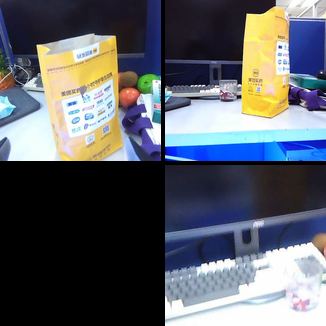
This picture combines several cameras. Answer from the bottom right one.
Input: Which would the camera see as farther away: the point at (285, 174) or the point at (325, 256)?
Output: point at (325, 256)
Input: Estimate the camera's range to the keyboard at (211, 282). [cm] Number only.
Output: 61.8
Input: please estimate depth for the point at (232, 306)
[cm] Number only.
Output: 60.2
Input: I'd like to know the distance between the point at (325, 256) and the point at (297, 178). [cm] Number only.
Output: 22.4
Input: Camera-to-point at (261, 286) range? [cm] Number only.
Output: 60.2
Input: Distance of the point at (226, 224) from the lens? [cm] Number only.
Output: 55.8
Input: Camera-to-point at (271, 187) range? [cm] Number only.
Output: 55.3
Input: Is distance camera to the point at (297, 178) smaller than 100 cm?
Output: Yes
